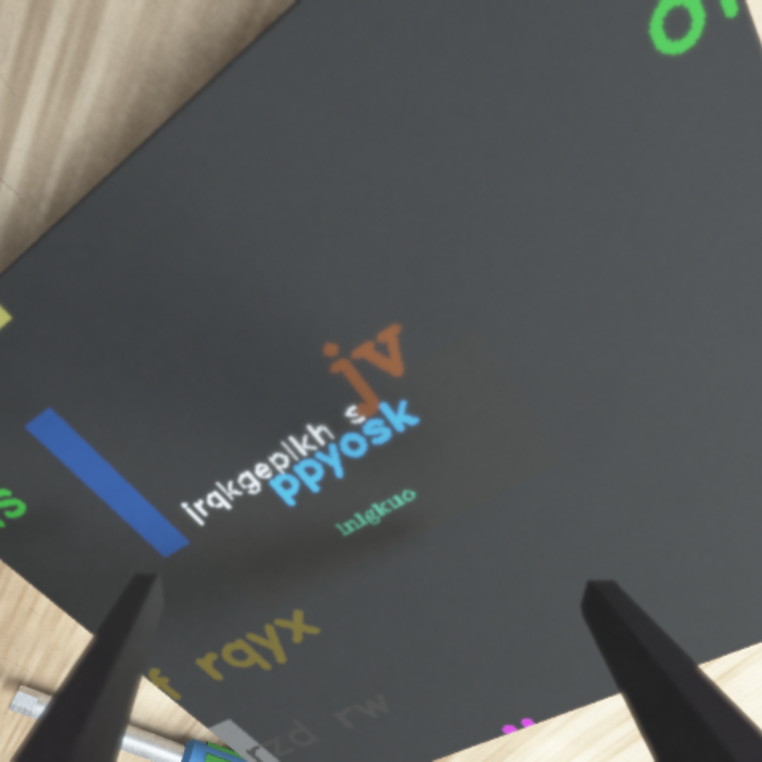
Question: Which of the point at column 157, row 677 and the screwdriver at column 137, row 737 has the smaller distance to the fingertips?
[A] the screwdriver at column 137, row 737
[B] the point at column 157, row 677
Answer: [B]

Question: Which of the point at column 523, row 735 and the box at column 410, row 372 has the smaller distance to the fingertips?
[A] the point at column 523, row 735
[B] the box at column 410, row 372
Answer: [B]

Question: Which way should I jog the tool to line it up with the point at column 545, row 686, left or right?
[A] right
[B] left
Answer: [A]

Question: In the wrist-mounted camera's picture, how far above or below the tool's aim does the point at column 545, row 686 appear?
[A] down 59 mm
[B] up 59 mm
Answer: [A]

